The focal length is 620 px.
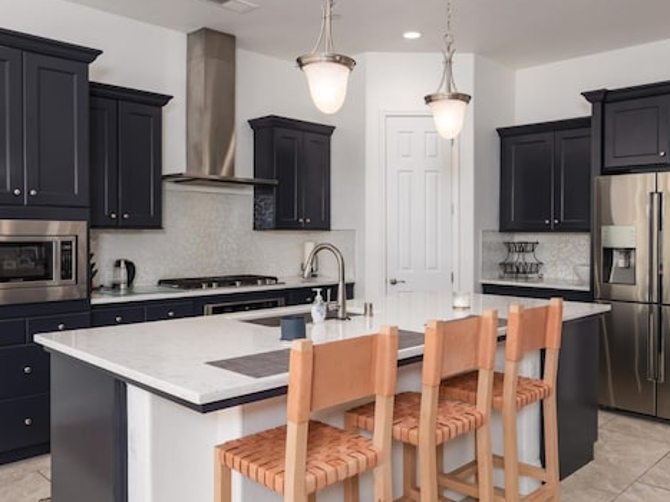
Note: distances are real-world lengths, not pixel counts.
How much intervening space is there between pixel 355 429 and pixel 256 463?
0.63 metres

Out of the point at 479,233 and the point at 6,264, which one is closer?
the point at 6,264

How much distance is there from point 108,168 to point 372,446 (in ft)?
10.2

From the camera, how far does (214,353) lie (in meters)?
2.16

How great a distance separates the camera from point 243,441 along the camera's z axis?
199 cm

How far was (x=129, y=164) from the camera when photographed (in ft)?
14.5

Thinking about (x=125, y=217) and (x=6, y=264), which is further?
(x=125, y=217)

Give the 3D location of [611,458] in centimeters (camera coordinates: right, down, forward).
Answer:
(163, 122, 364)

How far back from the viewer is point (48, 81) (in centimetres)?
370

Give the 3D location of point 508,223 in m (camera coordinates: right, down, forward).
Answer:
(1.61, -0.26, 5.72)

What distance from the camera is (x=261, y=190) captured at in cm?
541

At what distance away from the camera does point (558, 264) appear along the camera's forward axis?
5718 mm

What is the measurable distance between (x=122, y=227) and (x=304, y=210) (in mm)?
1643

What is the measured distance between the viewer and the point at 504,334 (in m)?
2.76

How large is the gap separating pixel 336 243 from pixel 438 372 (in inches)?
150

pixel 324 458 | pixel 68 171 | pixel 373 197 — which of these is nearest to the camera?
pixel 324 458

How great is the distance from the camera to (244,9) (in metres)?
4.41

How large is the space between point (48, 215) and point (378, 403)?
8.63 ft

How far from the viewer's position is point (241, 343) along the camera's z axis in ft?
7.71

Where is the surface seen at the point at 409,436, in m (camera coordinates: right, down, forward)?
(0.26, 0.64, 2.17)

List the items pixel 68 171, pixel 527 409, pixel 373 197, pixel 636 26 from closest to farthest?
1. pixel 527 409
2. pixel 68 171
3. pixel 636 26
4. pixel 373 197

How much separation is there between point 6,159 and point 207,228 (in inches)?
72.0

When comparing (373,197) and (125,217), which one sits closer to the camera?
(125,217)
